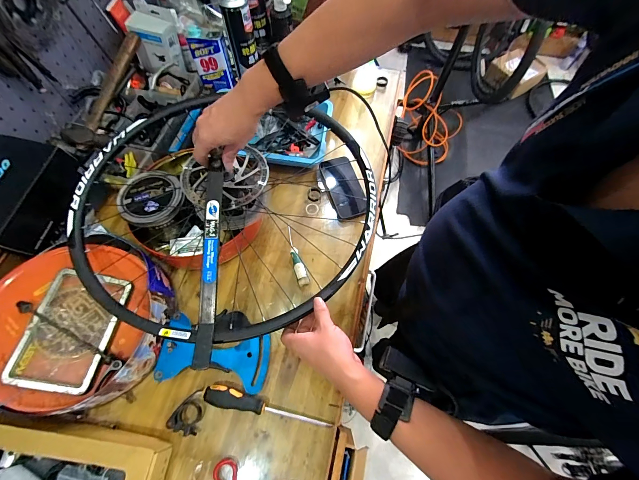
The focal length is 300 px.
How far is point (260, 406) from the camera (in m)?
0.492
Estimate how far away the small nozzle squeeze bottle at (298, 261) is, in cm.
63.4
